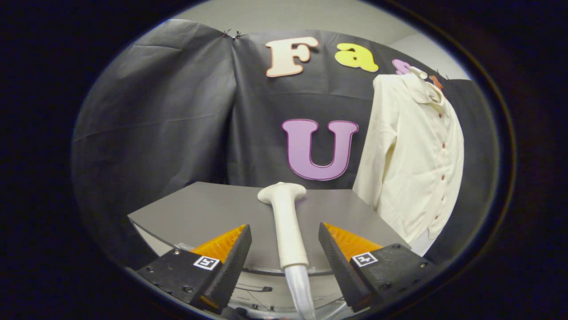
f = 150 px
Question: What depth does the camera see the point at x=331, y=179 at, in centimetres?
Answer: 61.1 cm.

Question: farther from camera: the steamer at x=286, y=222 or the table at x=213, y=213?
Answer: The table.

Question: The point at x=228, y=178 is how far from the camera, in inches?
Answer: 23.4 in.

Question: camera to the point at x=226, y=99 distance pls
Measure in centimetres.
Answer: 49.4 cm.

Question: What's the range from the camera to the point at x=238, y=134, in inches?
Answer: 22.4 in.

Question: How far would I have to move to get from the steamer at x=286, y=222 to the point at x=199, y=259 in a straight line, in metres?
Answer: 0.140 m.

